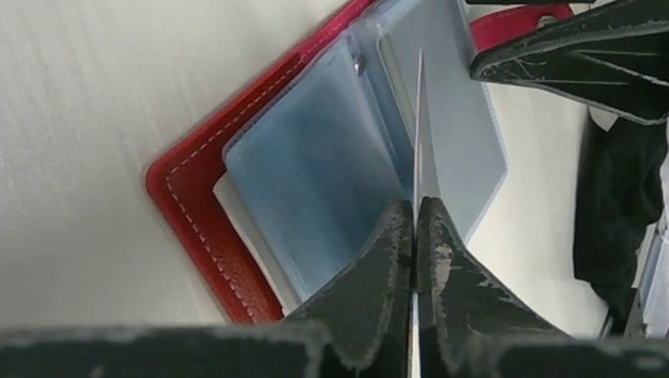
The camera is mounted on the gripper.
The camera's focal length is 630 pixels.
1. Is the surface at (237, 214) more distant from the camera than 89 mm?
Yes
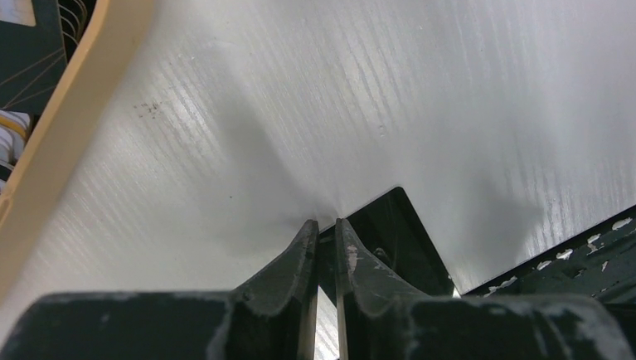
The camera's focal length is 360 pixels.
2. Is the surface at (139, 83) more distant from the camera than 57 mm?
Yes
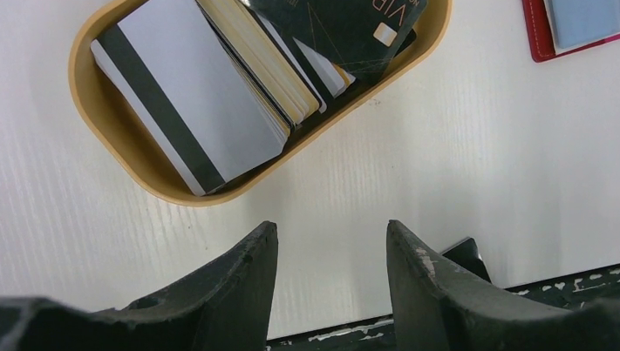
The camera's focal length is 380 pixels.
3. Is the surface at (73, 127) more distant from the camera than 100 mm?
Yes
